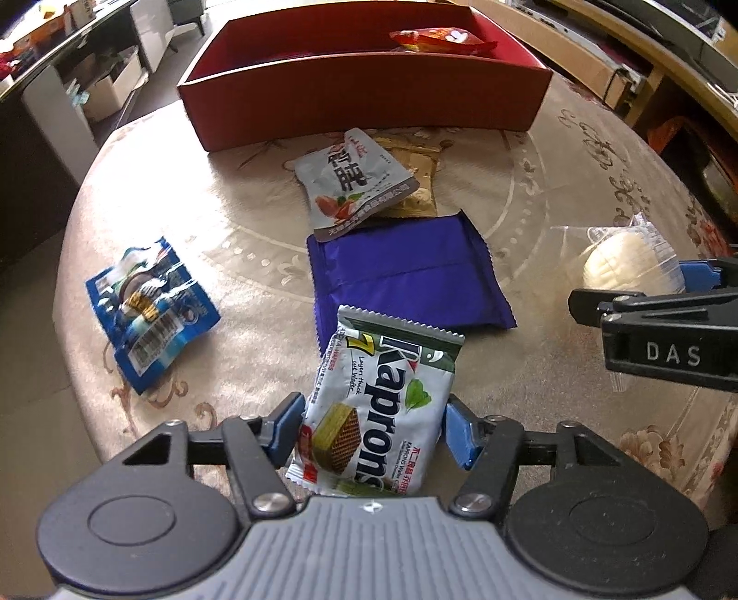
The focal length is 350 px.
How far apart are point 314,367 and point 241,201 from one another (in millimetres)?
116

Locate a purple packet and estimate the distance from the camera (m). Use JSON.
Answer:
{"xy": [406, 273], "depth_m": 0.164}

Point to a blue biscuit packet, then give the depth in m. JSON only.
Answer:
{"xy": [150, 314], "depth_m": 0.150}

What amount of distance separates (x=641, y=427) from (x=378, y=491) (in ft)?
0.509

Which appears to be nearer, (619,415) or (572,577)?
(572,577)

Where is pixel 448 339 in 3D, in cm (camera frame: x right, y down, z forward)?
(2.8, 0.6, 13.0)

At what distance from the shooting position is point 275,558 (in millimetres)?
45

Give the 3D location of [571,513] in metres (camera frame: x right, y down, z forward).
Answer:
(0.038, 0.037, 0.051)

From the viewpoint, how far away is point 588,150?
23.3cm

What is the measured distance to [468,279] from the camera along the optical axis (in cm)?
16.4

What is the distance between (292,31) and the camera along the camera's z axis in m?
0.247

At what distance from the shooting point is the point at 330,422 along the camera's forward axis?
126 millimetres

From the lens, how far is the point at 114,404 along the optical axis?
0.146m

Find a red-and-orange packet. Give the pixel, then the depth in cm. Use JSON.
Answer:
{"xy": [438, 39], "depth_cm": 19.0}

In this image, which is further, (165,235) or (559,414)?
(165,235)

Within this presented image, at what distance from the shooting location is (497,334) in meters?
0.166

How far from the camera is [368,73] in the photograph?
17.7cm

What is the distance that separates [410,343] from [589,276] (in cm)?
8.7

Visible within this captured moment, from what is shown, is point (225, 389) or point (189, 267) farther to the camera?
point (189, 267)

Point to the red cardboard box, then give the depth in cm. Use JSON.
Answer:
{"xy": [369, 101], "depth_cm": 19.8}

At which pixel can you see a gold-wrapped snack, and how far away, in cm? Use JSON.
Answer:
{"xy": [417, 184], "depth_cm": 16.9}

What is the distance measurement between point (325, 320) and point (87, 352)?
0.152 m
